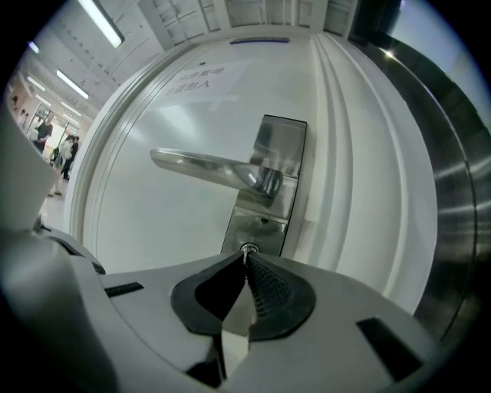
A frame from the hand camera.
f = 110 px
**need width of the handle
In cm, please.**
2.1

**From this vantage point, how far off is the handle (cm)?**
8.1

